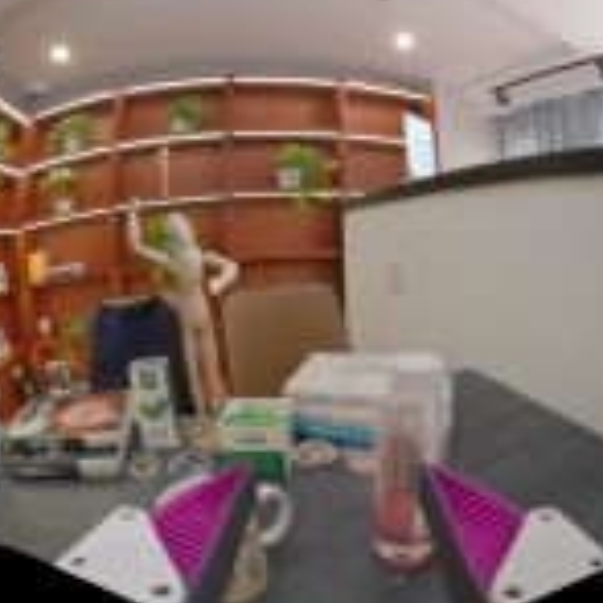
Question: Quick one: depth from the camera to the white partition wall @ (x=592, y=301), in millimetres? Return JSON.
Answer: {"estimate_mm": 400}

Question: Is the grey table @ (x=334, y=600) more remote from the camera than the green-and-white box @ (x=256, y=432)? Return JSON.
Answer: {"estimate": false}

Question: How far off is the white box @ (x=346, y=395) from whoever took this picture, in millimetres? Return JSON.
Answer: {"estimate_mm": 471}

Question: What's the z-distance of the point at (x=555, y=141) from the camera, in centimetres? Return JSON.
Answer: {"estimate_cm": 180.5}

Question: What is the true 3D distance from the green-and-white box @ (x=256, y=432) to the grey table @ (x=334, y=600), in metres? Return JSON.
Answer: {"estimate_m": 0.221}

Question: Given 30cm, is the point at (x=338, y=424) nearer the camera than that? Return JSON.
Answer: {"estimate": false}

